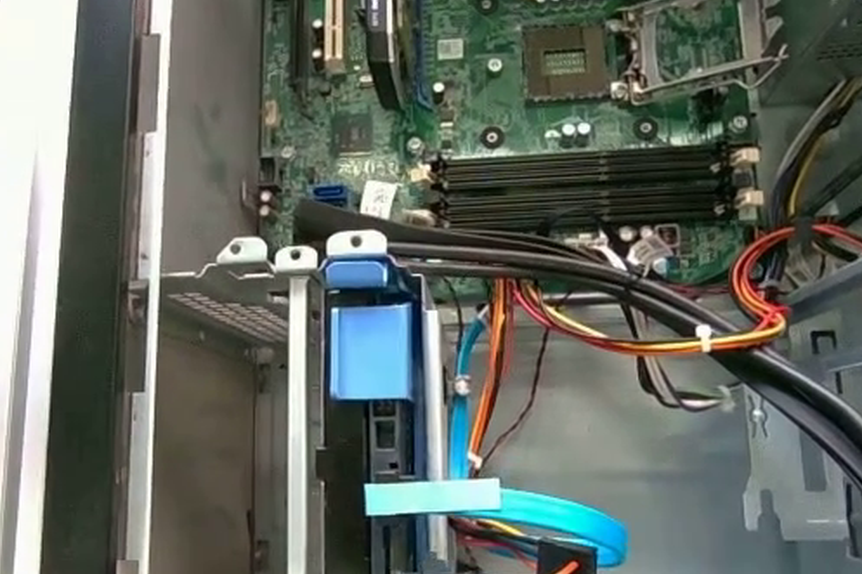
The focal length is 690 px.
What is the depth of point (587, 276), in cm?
26.8
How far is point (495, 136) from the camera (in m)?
0.34
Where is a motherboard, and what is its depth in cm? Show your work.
Pixel: (543, 71)
Opposite edges: (264, 77), (751, 98)
Size in pixels = √((751 - 264)² + (98 - 77)²) = 487 px
Real size ≈ 24.7 cm
Depth = focal length × real size / size in pixels = 690 × 24.7 / 487 = 35.0 cm
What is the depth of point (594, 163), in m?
0.33
